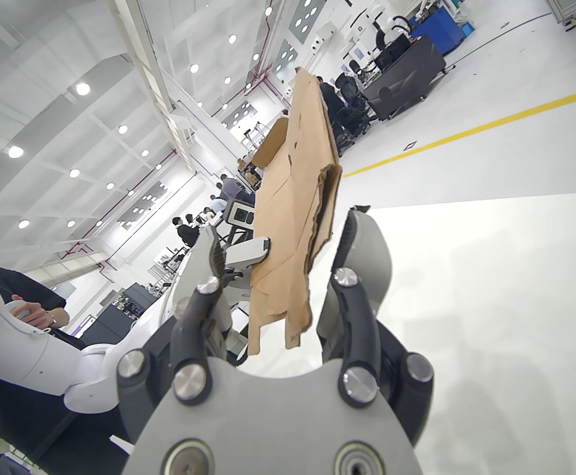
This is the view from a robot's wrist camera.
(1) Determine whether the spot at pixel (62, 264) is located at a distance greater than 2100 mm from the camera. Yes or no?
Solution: Yes.
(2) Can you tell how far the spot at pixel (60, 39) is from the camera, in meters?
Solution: 1.927 m.
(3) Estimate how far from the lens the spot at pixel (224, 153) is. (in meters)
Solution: The depth is 5.016 m.
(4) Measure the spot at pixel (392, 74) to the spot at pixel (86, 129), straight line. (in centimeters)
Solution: I'd say 473.4 cm.
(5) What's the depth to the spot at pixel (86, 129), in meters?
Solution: That's 3.300 m.
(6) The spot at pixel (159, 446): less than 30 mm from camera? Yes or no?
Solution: No.
